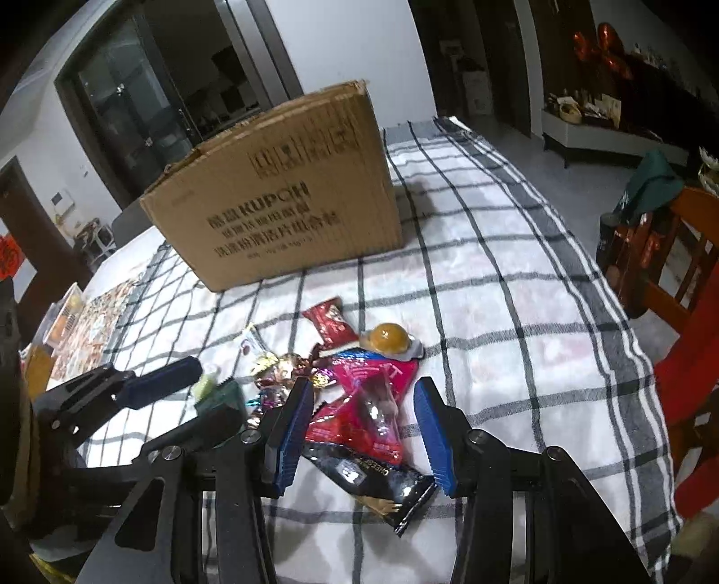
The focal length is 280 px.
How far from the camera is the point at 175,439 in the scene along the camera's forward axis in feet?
0.29

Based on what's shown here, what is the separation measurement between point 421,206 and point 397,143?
244mm

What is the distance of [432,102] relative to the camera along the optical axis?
1.02 meters

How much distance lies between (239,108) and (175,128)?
231.9 cm

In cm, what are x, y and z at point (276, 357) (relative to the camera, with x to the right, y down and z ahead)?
(-7.2, 3.9, 21.7)

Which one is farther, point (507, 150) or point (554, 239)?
point (507, 150)

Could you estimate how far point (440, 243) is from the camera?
248 millimetres

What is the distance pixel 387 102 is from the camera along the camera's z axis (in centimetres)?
103.9

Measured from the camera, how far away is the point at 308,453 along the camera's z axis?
15.5 cm

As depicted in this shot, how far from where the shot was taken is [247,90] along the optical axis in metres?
2.50

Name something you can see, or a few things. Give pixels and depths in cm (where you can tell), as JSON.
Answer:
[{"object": "red chair", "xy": [674, 279]}, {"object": "pink packet", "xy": [364, 404], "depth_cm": 14.5}, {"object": "black packet", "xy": [378, 485], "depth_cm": 13.1}]

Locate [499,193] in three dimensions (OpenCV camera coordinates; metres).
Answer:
(0.157, -0.135, 0.274)

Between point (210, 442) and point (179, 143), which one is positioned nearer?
point (210, 442)

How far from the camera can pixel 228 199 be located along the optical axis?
201mm

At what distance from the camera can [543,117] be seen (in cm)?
145.6

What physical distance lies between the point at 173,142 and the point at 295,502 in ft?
6.22

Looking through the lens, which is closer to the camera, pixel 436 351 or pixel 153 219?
pixel 436 351

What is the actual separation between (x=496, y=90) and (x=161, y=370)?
11.511 ft
